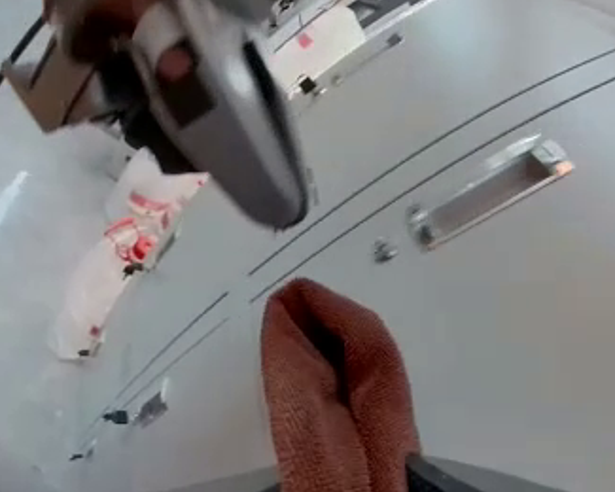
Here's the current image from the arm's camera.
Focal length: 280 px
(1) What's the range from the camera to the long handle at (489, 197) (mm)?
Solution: About 160mm.
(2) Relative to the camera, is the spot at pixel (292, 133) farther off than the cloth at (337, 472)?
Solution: Yes.
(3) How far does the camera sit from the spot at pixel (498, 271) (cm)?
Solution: 13.6cm, roughly.
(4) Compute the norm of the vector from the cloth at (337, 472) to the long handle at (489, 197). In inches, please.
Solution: Looks like 6.8in.
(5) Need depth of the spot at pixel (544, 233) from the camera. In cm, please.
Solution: Around 12.7cm.
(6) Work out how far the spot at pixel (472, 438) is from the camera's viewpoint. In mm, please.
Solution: 104mm, roughly.
